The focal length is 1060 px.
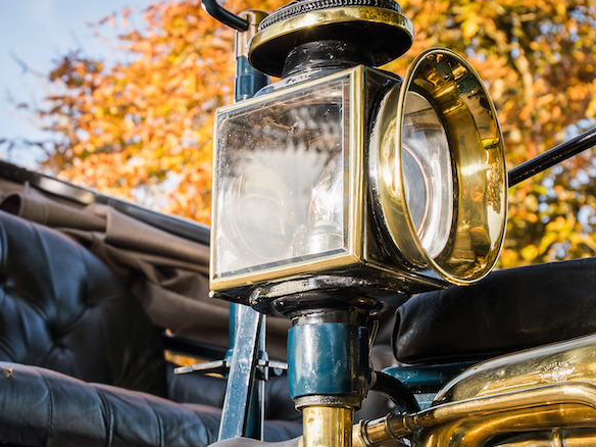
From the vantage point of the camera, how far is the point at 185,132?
19.3 ft

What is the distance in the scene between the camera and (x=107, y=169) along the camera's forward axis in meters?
6.20

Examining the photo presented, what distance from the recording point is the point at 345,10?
1072 mm

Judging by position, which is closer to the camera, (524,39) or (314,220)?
(314,220)

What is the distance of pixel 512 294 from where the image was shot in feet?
4.18

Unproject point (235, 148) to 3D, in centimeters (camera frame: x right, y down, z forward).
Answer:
(-7, -8, 109)

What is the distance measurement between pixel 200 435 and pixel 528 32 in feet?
15.7

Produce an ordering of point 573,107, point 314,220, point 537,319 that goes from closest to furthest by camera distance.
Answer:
point 314,220, point 537,319, point 573,107

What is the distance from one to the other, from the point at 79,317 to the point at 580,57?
3.97m

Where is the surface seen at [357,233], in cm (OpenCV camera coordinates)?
(5, 1, 96)

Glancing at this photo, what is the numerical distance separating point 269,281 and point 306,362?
87 millimetres

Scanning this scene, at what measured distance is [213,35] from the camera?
20.0 feet

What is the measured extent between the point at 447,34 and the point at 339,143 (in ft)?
17.5

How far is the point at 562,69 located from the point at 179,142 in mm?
2170

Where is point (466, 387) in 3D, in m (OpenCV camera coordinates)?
(0.17, 0.17, 1.11)

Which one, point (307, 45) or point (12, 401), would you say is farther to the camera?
point (12, 401)

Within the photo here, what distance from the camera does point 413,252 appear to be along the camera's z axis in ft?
3.21

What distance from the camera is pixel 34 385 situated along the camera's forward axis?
5.88ft

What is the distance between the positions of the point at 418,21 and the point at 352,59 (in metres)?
4.76

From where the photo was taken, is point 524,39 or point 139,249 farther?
point 524,39

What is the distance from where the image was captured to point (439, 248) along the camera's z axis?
1076mm

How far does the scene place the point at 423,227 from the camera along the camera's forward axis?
1089 mm

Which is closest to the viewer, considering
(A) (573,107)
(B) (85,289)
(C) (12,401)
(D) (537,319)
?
(D) (537,319)
